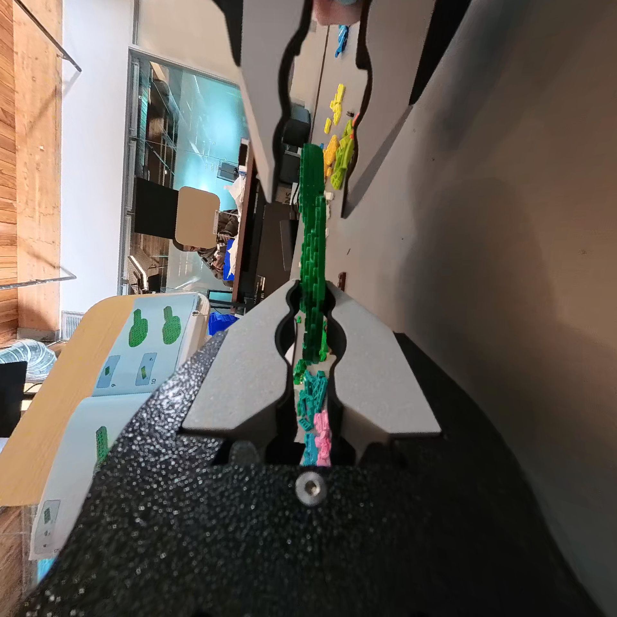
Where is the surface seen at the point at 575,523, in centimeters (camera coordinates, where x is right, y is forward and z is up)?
(7.0, 6.8, -5.6)

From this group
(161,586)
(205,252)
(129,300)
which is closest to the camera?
(161,586)

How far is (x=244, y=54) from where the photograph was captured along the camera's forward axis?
0.376 ft

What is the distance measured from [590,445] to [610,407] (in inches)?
0.44

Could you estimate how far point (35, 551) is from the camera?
0.985 ft

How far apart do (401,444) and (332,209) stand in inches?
11.45

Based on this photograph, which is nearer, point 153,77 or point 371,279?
point 371,279

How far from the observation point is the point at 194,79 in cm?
338.1

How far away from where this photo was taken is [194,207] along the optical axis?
1.577 meters

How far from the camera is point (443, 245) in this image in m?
0.126

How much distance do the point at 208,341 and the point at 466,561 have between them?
0.083 meters

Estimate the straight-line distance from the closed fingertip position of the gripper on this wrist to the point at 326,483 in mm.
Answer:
113

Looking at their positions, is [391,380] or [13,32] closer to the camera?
[391,380]

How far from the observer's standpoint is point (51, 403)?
0.387 meters

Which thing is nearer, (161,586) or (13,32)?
(161,586)

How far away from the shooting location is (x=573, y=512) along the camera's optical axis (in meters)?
0.068

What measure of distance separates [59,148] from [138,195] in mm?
2932

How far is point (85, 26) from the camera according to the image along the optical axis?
2.942 metres

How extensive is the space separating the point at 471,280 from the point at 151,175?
442.8cm

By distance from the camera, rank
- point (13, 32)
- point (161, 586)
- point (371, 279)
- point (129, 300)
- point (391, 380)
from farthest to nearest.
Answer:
1. point (13, 32)
2. point (129, 300)
3. point (371, 279)
4. point (391, 380)
5. point (161, 586)

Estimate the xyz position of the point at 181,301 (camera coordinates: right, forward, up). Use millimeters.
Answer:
(-248, 504, 14)

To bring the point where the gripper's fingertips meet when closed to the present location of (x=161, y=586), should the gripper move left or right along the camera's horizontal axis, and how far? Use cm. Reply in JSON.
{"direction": "left", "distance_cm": 2.2}

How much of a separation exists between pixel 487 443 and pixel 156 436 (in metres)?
0.078

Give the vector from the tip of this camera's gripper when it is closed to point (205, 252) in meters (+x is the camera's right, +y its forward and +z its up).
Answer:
(-0.857, 2.002, 0.454)

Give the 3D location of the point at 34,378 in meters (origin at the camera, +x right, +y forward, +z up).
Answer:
(-2.805, 2.651, -0.716)

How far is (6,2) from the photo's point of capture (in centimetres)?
265.2

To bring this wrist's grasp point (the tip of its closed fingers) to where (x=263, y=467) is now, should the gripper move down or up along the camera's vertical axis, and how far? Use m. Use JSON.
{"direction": "down", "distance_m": 0.048}
